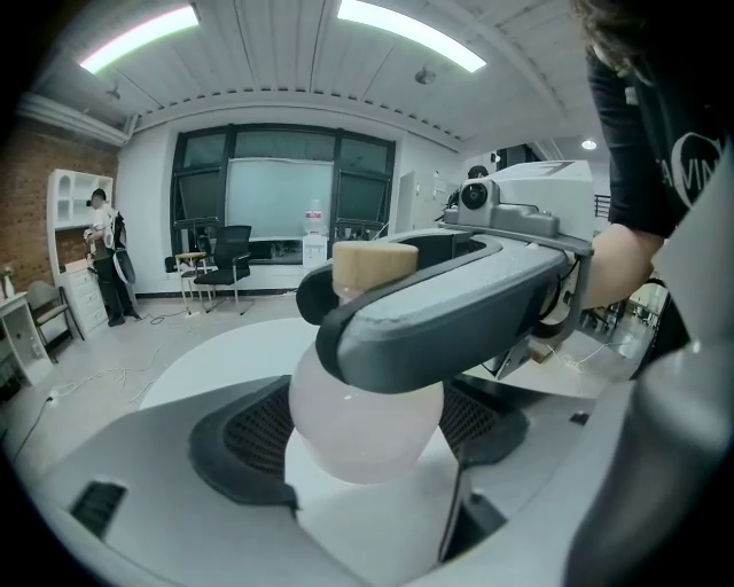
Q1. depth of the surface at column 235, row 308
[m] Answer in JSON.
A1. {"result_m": 1.74}

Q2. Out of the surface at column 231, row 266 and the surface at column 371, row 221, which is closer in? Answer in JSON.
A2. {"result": "surface at column 231, row 266"}

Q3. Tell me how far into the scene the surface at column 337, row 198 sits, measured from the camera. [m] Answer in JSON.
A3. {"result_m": 2.43}

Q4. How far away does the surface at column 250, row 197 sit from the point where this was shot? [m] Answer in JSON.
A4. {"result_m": 2.04}

